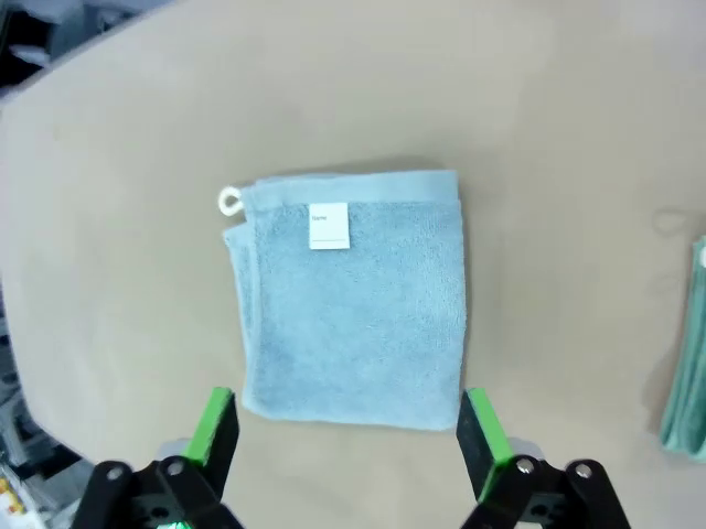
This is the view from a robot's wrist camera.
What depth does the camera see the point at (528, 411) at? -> 26.6 centimeters.
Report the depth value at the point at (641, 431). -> 23.6 centimeters.
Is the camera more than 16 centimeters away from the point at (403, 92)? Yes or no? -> Yes.
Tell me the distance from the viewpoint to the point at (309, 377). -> 32.1 centimeters.
